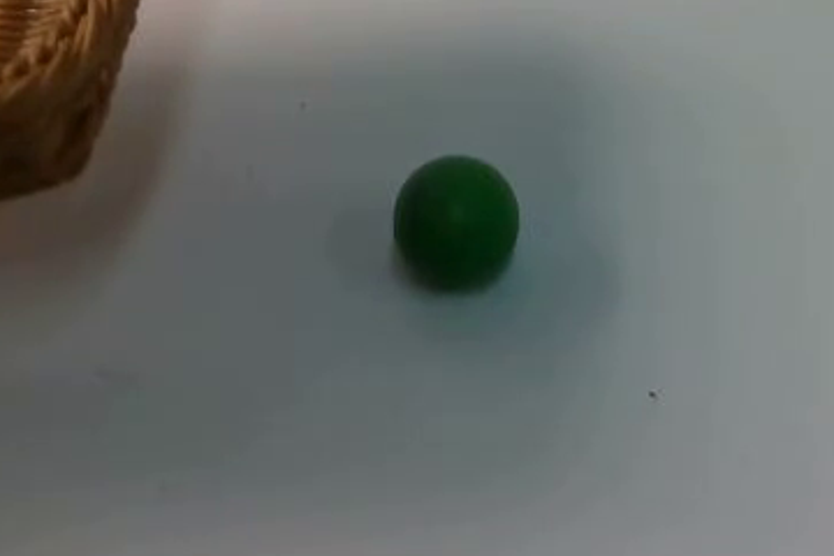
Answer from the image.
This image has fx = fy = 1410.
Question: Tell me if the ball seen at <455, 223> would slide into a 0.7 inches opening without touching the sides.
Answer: No

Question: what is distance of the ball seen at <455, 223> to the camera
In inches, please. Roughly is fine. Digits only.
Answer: 19

